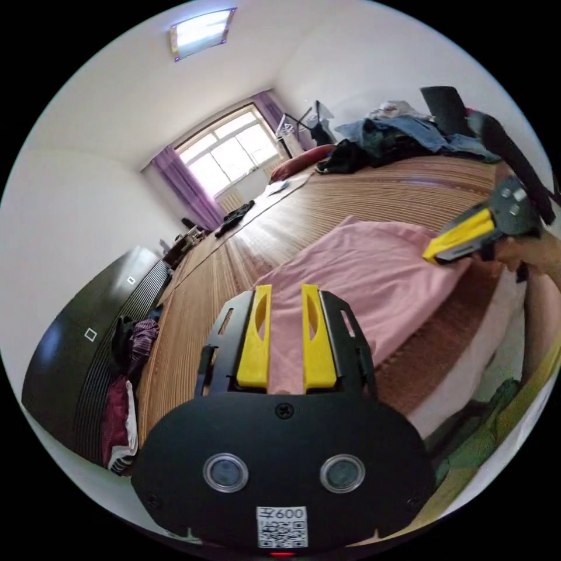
(1) Which has the larger depth value, the surface at (394,166) or the surface at (197,289)? Answer in a sentence.
Solution: Comparing how far the surface at (394,166) and the surface at (197,289) are from the camera, the farther is the surface at (197,289).
(2) Please estimate how far the surface at (175,346) lies from the surface at (197,289). Answer in a sentence.
Solution: The surface at (175,346) and the surface at (197,289) sit about 0.380 m from each other.
(3) How far does the camera sit from the surface at (175,346)? Answer in a sentence.
Solution: The range from the camera to the surface at (175,346) is 0.625 m.
(4) From the camera's point of view, is the surface at (375,288) or the surface at (165,231) farther away? Answer in a sentence.
Solution: Of the surface at (165,231) and the surface at (375,288), the more remote from the camera is the surface at (165,231).
